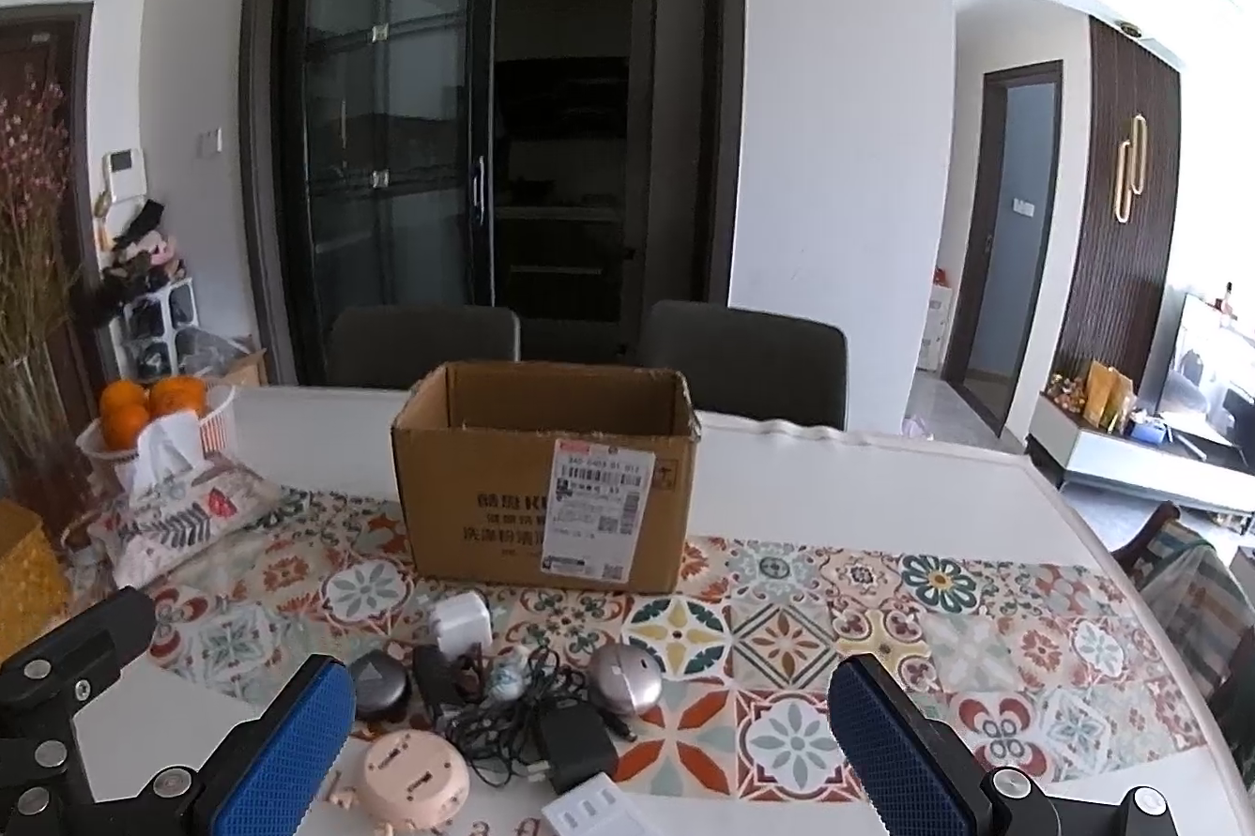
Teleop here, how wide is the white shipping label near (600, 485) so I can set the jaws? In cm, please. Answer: Around 7.4cm.
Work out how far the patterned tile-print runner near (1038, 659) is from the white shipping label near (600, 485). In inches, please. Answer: Around 17.6in.
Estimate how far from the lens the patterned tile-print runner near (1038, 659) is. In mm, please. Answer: Around 408mm.
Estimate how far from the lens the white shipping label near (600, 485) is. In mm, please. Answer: Around 439mm.
